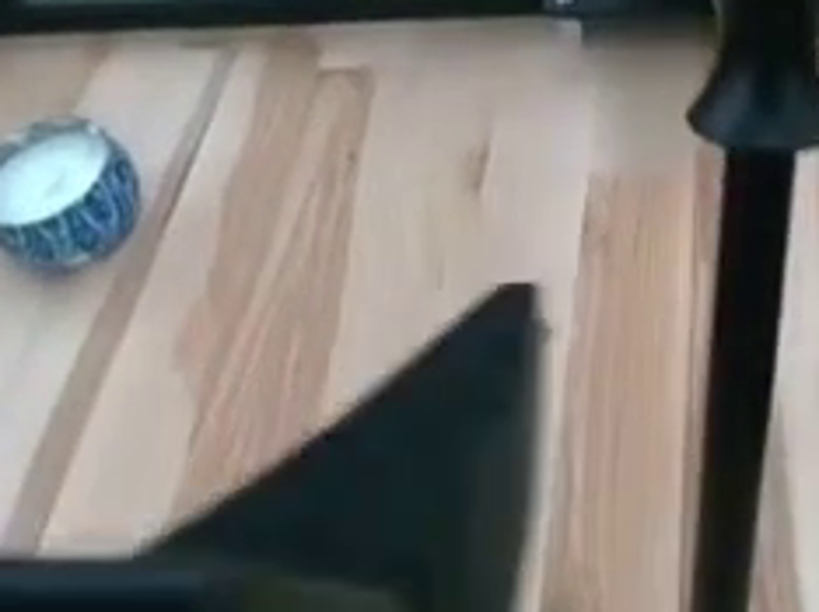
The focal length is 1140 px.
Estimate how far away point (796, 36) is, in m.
0.091
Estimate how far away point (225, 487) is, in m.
0.395
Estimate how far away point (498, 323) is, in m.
0.096
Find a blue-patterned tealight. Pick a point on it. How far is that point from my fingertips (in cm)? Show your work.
Where the fingertips would meet: pixel (692, 332), depth: about 10.9 cm
Blue-patterned tealight: pixel (57, 183), depth: about 45.6 cm
Forward = object depth - fingertip depth = 45.6 - 10.9 = 34.7 cm
Right of the fingertips: about -22.2 cm
Down from the fingertips: about -0.1 cm
Total distance = sqrt(forward^2 + right^2 + down^2) = sqrt(34.7^2 + (-22.2)^2 + (-0.1)^2) = 41.2 cm
